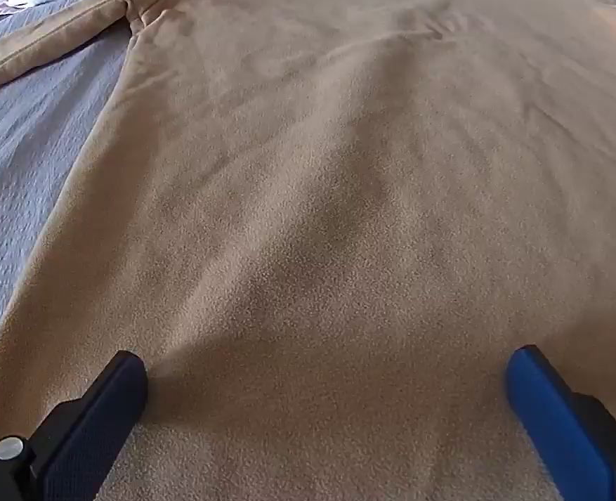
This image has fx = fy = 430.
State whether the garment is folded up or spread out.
Spread out, slightly wrinkled
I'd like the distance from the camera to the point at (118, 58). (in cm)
24.9
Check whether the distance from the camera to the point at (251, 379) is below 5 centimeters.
No
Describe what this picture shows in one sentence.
A tan garment with a sleeve lies spread out on a grey-purple fabric surface, with two blue and black gripper fingers at the bottom corners.
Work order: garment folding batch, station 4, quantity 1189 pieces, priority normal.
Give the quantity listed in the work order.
1189 pieces
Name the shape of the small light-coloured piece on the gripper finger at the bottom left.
Round
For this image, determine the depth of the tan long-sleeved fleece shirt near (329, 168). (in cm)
16.2
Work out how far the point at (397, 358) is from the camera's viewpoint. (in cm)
11.6
